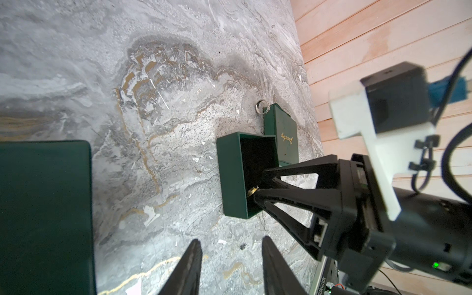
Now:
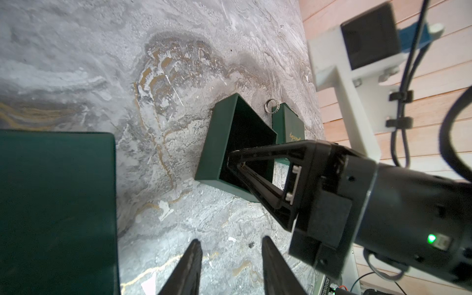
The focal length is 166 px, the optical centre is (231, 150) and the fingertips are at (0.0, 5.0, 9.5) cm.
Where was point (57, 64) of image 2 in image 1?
[33, 71]
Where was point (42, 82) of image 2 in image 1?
[17, 91]
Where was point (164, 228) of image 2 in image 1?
[150, 233]
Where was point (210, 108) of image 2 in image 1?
[198, 110]
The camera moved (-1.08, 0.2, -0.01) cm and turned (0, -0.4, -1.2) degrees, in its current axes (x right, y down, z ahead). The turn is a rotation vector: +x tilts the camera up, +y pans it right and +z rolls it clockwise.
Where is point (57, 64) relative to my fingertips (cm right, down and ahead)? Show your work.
Match in image 1: (33, 71)
Lens distortion: small
With the camera's turn undone = (33, 71) rotated by (0, 0.4, 1.2) degrees = (37, 68)
Parallax in x = 37 - 57 = -20 px
Pixels from centre = 37 - 231 = -194 px
Depth = (focal length × move right - pixels from centre × move ahead) / parallax = (166 × (-1.08) - (-194) × (-0.01)) / (-20) = (-179.28 - 1.94) / (-20) = -181.22 / (-20) = 9.1 cm
Right of the camera ≈ -9.6 cm
Down from the camera ≈ -4.5 cm
Offset = (right, down, depth) - fingertips = (-9.6, -4.5, 9.1) - (0.0, 5.0, 9.5) = (-9.6, -9.5, -0.4) cm
If I closed now, would that point be between the fingertips? no
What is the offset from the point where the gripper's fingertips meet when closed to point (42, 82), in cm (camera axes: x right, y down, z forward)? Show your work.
Match in image 1: (17, 91)
Lens distortion: small
With the camera's turn undone = (17, 91) rotated by (0, 0.4, 1.2) degrees = (21, 87)
Parallax in x = 21 - 42 = -21 px
Pixels from centre = 21 - 231 = -210 px
Depth = (focal length × move right - pixels from centre × move ahead) / parallax = (166 × (-1.08) - (-210) × (-0.01)) / (-21) = (-179.28 - 2.1) / (-21) = -181.38 / (-21) = 8.6 cm
Right of the camera ≈ -9.9 cm
Down from the camera ≈ -3.3 cm
Offset = (right, down, depth) - fingertips = (-9.9, -3.3, 8.6) - (0.0, 5.0, 9.5) = (-9.9, -8.3, -0.9) cm
If I closed now, would that point be between the fingertips? no
